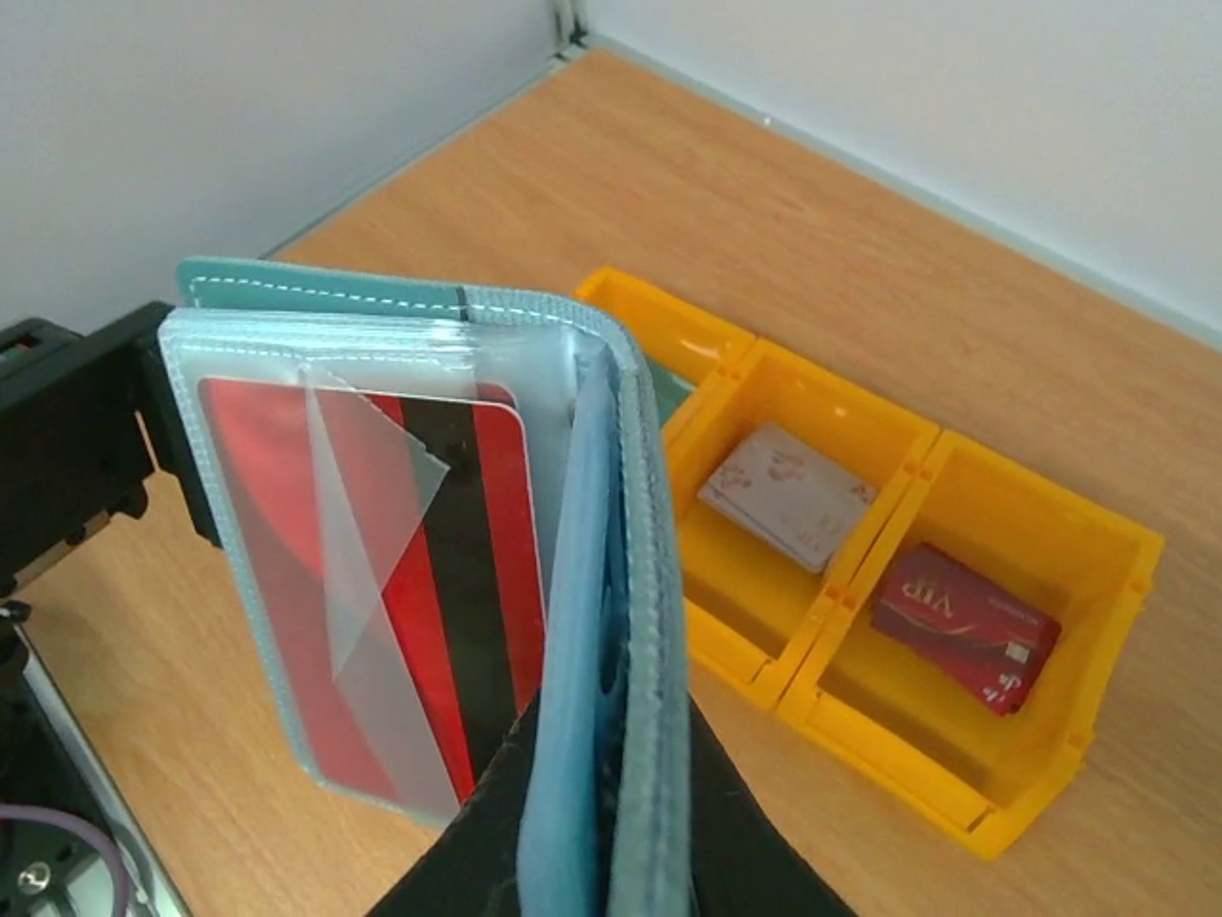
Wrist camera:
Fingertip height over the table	343 mm
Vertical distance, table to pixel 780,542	29 mm
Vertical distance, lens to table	442 mm
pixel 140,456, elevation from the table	279 mm
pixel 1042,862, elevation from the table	0 mm
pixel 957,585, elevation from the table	26 mm
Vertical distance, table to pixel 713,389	78 mm
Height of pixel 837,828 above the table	0 mm
